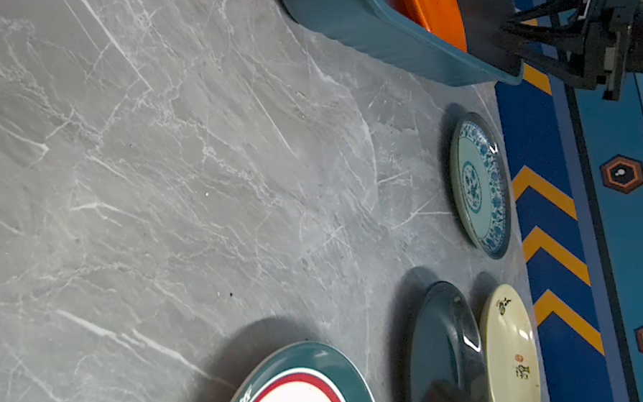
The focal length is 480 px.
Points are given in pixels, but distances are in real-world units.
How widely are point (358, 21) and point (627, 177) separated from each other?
564mm

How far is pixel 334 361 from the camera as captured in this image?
13.10 inches

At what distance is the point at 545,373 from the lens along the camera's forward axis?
83.3cm

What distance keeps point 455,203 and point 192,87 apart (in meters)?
0.378

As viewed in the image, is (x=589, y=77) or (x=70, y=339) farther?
(x=589, y=77)

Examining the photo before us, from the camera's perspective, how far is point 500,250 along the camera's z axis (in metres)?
0.620

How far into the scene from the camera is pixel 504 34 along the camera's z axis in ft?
1.833

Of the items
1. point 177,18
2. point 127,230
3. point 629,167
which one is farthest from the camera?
point 629,167

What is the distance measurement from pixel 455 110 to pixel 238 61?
1.224ft

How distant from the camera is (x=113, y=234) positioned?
0.714ft

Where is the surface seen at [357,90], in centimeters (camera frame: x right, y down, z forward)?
(2.6, -9.0, 43.1)

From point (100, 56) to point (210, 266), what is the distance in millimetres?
123

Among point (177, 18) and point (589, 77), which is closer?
point (177, 18)

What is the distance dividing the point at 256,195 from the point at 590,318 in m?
0.640

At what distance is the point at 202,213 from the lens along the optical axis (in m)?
0.268

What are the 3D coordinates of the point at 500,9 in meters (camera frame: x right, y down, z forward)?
(0.186, -0.199, 0.579)

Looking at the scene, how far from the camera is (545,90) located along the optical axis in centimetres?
80.2

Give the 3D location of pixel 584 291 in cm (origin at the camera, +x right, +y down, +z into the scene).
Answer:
(33.7, 10.6, 80.0)

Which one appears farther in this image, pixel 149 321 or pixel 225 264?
pixel 225 264

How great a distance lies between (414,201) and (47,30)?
374 mm

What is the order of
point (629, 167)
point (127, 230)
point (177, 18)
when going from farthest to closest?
point (629, 167), point (177, 18), point (127, 230)

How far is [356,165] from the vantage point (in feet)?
1.368

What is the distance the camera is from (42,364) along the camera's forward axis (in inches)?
7.34
